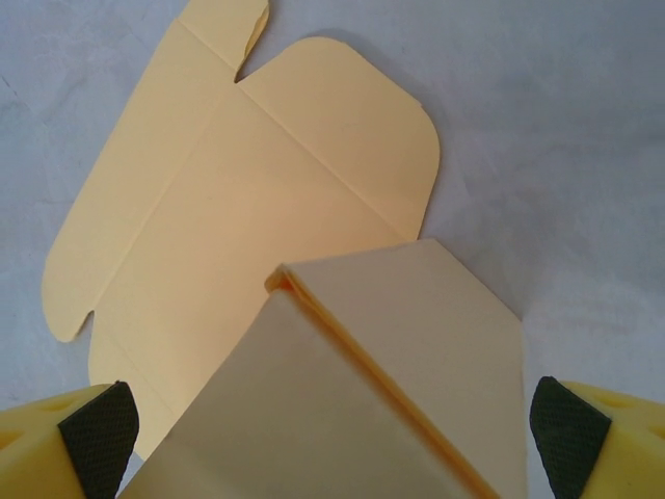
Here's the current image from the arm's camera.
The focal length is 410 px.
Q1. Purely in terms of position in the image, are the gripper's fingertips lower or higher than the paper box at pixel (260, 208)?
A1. lower

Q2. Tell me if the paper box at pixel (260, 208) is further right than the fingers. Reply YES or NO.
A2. NO

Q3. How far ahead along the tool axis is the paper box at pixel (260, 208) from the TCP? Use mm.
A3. 94 millimeters

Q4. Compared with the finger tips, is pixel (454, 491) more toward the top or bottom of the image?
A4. bottom

